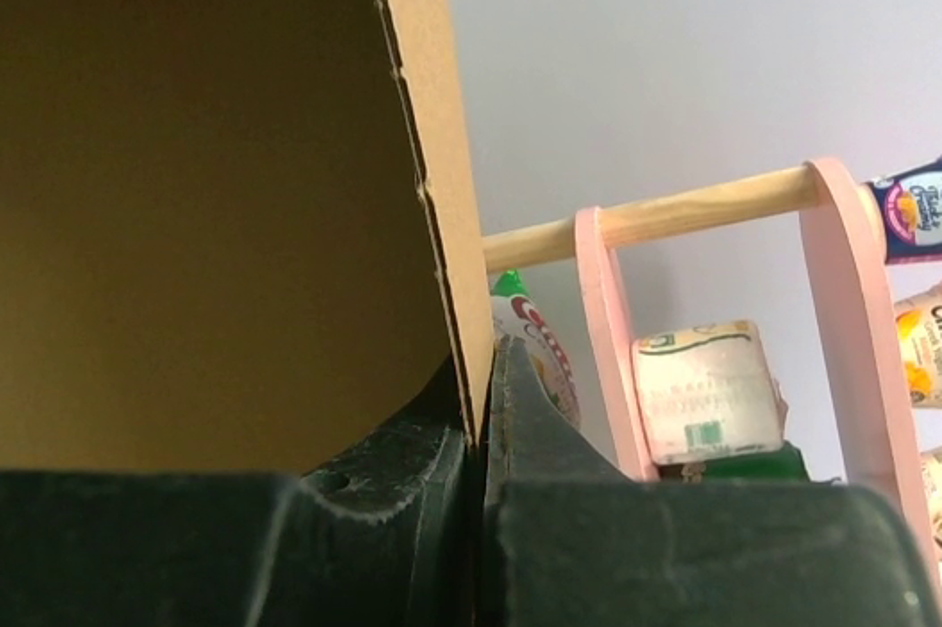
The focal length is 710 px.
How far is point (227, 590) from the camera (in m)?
0.031
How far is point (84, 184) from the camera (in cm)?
17.1
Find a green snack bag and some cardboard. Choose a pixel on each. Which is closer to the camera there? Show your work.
Green snack bag: at (519, 317), depth ≈ 60.5 cm
Cardboard: at (204, 231), depth ≈ 16.7 cm
Comparison: 16.7 < 60.5
Answer: cardboard
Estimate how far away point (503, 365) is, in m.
0.121
